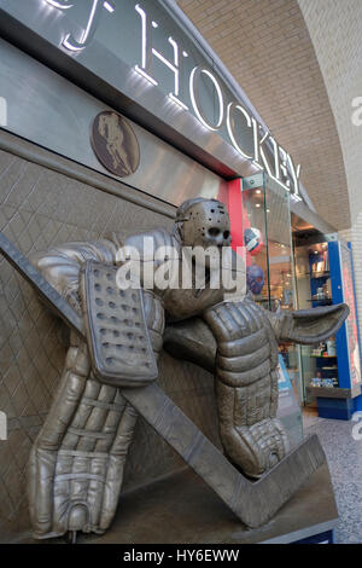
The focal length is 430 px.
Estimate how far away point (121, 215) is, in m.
2.29
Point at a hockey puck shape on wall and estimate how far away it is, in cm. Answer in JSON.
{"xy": [115, 144], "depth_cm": 233.9}
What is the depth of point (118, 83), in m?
2.25
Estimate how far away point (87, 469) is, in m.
1.52
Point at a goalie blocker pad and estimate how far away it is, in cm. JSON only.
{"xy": [116, 329], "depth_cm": 145.3}
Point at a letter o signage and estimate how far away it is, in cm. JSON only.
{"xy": [198, 100], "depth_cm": 287.3}
